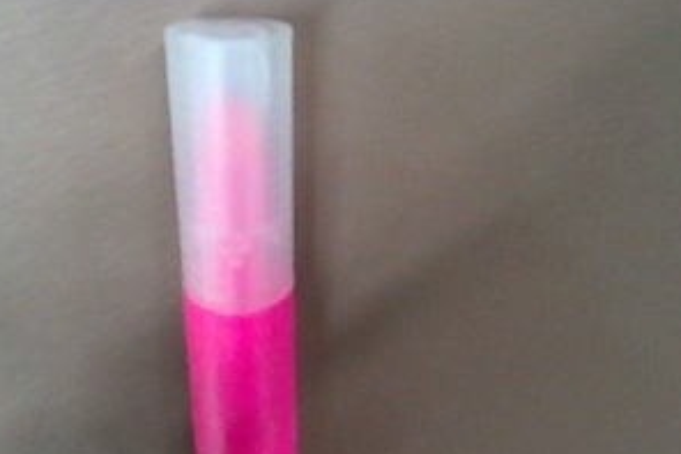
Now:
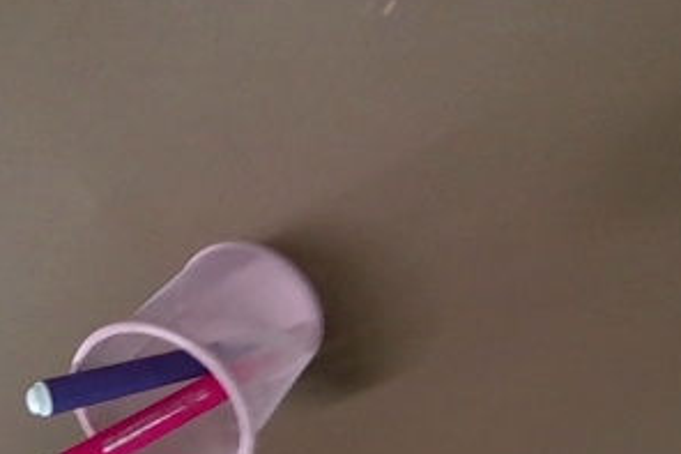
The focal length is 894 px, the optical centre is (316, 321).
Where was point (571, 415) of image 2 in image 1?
out of view
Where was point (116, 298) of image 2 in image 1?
out of view
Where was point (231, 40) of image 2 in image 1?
out of view
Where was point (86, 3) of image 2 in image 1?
out of view
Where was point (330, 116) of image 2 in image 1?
out of view
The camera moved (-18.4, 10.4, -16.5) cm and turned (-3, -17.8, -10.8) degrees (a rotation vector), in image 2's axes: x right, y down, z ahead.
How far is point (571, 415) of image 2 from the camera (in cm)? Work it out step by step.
In image 1: out of view, so can't triangulate
Depth ≈ 42.4 cm
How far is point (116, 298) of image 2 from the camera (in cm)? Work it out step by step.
In image 1: out of view, so can't triangulate
Depth ≈ 49.3 cm
